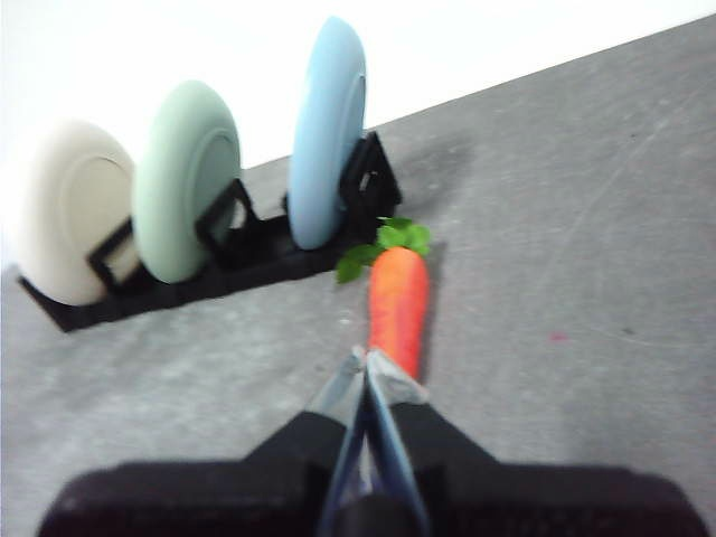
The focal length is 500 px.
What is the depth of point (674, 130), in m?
0.431
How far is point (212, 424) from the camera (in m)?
0.348
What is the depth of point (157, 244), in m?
0.435
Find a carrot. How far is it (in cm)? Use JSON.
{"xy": [398, 273], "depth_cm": 34.9}
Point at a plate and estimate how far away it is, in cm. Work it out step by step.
Pixel: (329, 128)
Edge pixels: (305, 249), (350, 26)
Size in the image = sqrt((350 - 305)^2 + (249 - 26)^2) = 227 px
Real size: about 17.9 cm
Depth = focal length * real size / size in the image = 500 * 17.9 / 227 = 39.4 cm
